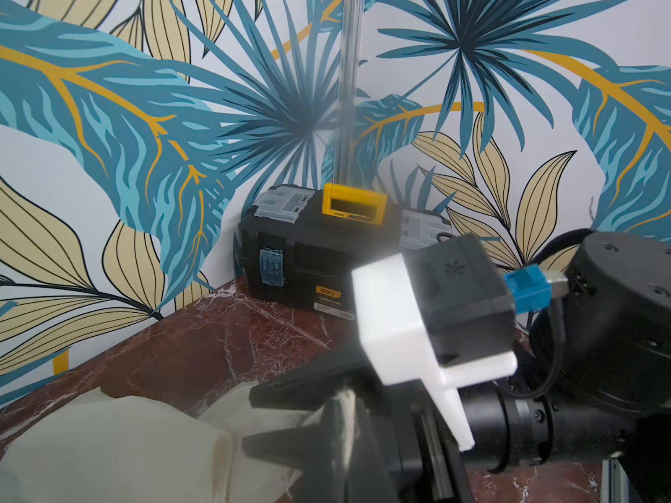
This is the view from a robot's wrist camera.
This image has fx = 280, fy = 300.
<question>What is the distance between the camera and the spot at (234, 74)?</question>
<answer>Approximately 20.0 in</answer>
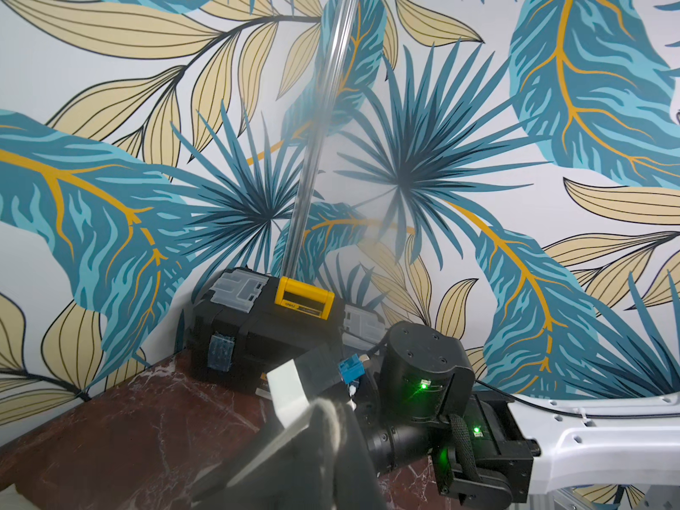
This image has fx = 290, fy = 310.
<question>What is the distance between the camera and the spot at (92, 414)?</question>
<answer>Approximately 19.5 in</answer>
